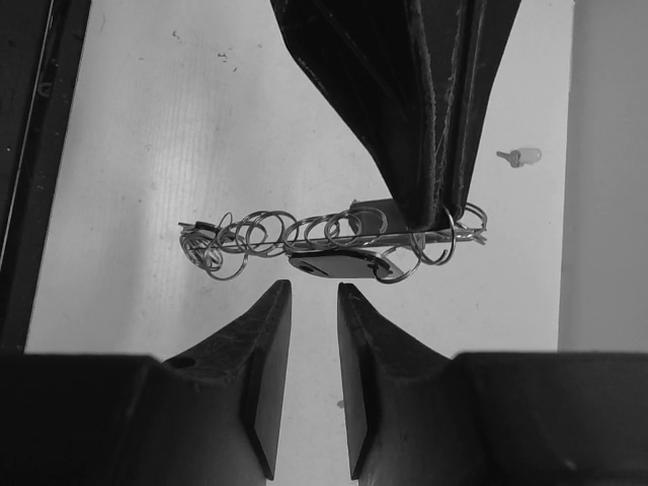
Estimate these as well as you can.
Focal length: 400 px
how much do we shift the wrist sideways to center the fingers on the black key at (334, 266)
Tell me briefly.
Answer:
0.8 cm right, roughly.
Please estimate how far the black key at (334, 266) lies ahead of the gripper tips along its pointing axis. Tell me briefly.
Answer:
About 0.9 cm along the axis.
